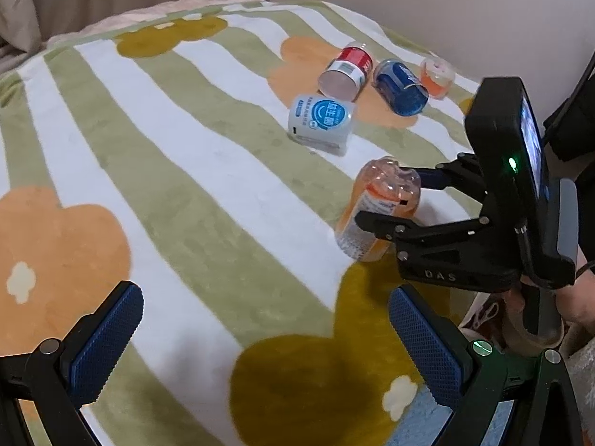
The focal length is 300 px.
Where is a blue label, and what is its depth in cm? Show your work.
Location: (329, 115)
Edges: (312, 114), (346, 114)
Span in the image = 346 - 312 = 34 px
True span ≈ 4.0 cm
Depth = focal length · true span / span in the image = 300 · 4.0 / 34 = 35.3 cm
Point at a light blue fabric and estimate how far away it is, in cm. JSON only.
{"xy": [419, 427], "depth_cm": 17.8}
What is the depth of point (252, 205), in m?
0.292
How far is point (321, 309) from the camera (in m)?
0.228
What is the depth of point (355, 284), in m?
0.244
